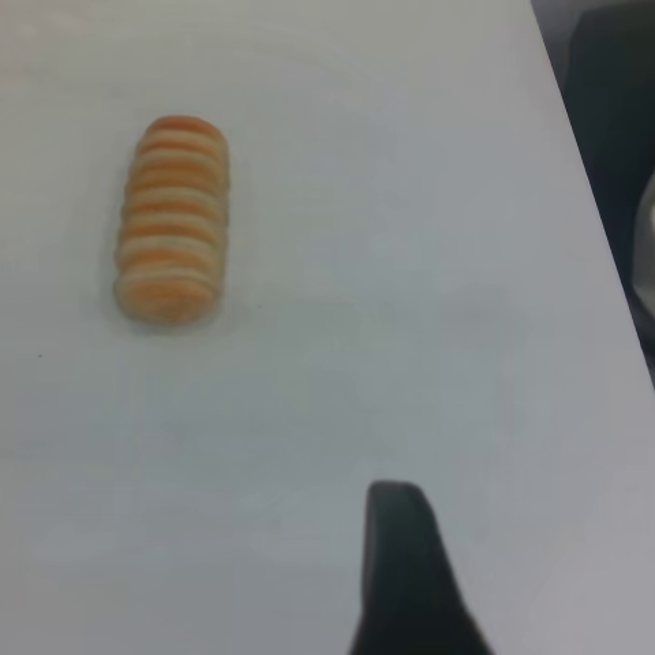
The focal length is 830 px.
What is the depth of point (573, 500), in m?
0.450
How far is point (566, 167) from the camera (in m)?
0.576
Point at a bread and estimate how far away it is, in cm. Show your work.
Position in the image: (171, 251)
Opposite edges: (121, 217), (226, 224)
Apparent size = √((226 - 121)² + (224 - 217)²) = 105 px
Actual size ≈ 6.2 cm
Depth = focal length × actual size / apparent size = 830 × 6.2 / 105 = 49.0 cm
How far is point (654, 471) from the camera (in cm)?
46.4
